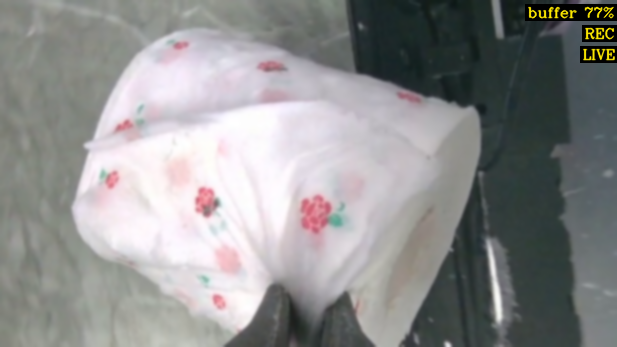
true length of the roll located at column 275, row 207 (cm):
13.2
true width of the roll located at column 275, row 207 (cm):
8.9
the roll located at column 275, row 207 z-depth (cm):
13.2
